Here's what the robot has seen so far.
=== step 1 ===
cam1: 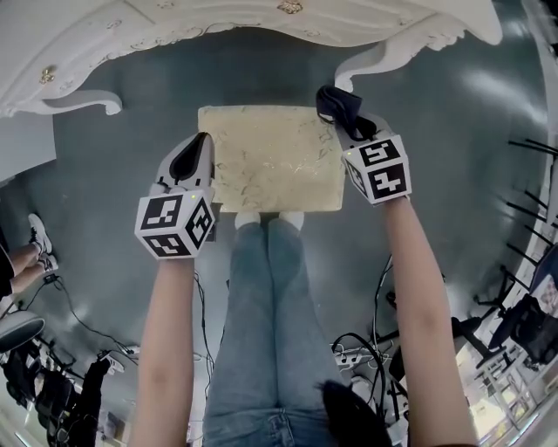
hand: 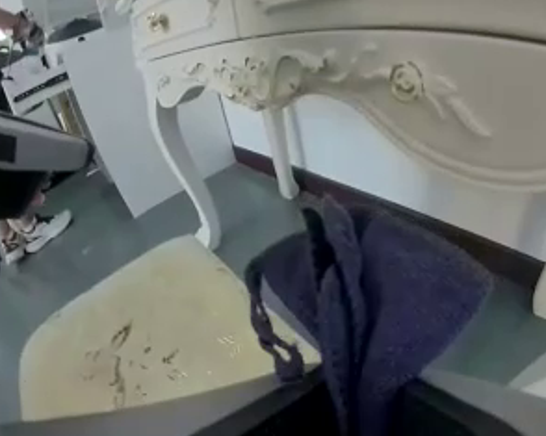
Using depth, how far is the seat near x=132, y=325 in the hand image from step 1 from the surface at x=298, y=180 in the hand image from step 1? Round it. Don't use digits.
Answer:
Ninety-six centimetres
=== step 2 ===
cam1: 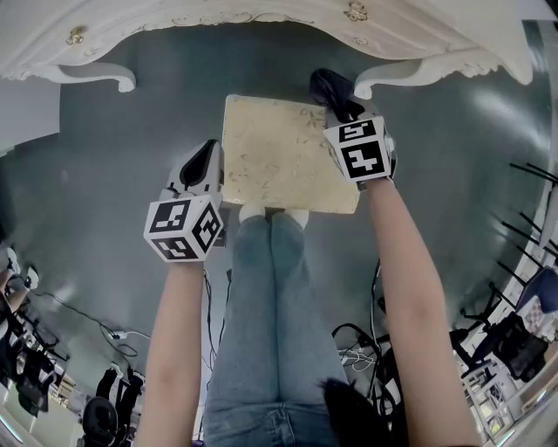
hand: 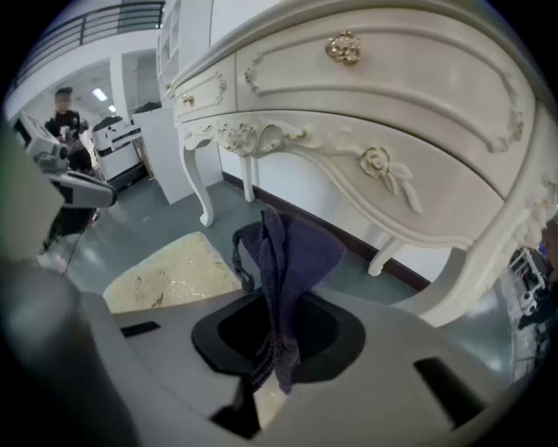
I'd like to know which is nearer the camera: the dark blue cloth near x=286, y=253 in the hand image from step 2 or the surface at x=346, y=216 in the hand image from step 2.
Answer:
The dark blue cloth near x=286, y=253 in the hand image from step 2
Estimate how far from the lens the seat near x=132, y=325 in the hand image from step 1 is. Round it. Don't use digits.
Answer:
Twenty-four centimetres
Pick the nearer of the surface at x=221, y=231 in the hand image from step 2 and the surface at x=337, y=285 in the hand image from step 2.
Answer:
The surface at x=337, y=285 in the hand image from step 2
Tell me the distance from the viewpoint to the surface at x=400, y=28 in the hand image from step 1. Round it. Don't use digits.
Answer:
Fifteen centimetres
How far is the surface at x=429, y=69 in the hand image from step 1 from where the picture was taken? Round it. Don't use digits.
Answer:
Fourteen centimetres
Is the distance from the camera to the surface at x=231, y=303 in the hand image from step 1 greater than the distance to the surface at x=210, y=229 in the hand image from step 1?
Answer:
Nope
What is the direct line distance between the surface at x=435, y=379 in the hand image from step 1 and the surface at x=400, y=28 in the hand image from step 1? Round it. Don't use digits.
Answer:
Twenty centimetres
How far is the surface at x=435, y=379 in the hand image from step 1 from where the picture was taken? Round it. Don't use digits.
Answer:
Seven centimetres
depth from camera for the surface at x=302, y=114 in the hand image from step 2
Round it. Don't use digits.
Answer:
Thirteen centimetres
